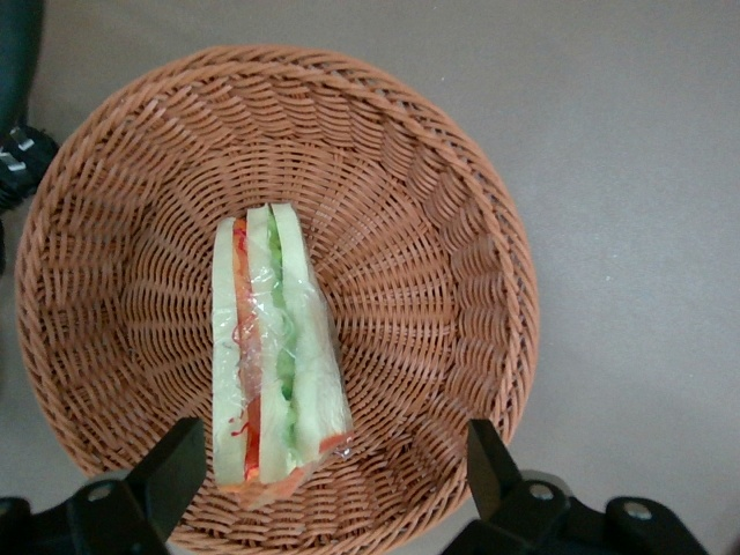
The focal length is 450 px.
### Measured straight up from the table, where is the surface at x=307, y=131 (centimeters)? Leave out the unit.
2.0

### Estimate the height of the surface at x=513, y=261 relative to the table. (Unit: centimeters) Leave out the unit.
5.8

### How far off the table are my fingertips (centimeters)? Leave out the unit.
13.4

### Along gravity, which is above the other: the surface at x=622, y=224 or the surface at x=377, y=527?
surface at x=377, y=527

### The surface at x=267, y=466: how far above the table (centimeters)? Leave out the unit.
12.8

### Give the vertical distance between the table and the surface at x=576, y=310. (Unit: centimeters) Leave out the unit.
0.0

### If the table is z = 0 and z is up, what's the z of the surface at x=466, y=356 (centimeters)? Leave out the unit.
2.6

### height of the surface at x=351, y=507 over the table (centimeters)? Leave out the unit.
3.7

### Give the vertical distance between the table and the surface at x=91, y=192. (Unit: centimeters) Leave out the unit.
4.3

